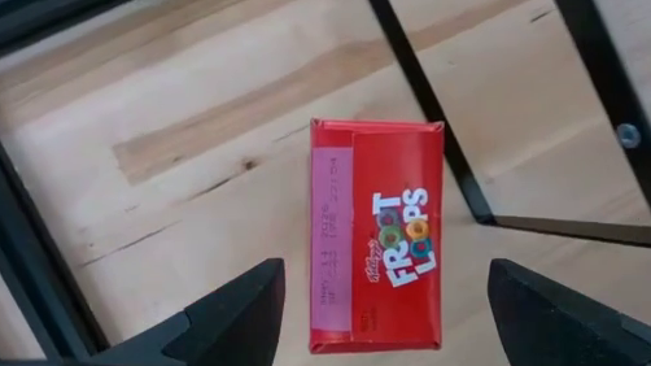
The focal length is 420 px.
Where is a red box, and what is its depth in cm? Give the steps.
Pixel: (375, 158)
Edge pixels: (375, 351), (377, 123)
Size in pixels = √((377 - 375)² + (351 - 123)²) = 228 px
True size ≈ 6.9 cm
Distance = focal length · true size / size in pixels = 420 · 6.9 / 228 = 12.7 cm
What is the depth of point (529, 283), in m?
0.089
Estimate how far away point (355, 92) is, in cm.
24.8
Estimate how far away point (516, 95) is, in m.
0.257
